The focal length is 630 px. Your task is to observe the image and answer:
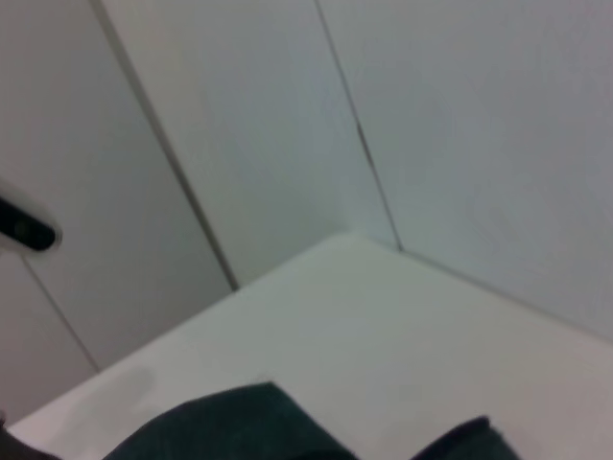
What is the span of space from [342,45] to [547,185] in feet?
0.748

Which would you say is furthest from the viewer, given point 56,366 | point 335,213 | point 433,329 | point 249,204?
point 56,366

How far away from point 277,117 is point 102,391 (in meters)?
0.366

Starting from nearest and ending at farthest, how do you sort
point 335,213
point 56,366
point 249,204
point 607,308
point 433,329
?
point 607,308 < point 433,329 < point 335,213 < point 249,204 < point 56,366

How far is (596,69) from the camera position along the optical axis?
34.4 cm

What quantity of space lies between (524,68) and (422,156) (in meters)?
0.165

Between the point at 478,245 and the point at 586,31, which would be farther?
the point at 478,245

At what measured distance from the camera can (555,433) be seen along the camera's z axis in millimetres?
432

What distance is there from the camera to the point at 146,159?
1.359m

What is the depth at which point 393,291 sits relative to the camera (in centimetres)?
66.1

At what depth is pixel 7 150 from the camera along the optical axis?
1.262 metres

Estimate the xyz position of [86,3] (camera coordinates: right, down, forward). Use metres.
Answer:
(-0.418, -0.429, 1.214)

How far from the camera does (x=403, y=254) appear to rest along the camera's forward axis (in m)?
0.717

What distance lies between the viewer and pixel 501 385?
0.490 meters

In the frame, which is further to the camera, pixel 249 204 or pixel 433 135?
pixel 249 204

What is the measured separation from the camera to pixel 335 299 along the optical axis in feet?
2.246

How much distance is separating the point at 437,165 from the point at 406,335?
6.35 inches

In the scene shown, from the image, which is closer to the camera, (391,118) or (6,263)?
(391,118)

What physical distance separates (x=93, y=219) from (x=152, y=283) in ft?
0.662

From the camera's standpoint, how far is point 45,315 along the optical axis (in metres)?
1.395

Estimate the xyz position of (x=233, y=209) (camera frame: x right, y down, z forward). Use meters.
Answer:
(-0.135, -0.038, 1.165)

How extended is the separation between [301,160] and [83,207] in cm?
75.3

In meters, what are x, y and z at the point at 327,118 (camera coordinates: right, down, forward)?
(0.022, -0.116, 0.659)
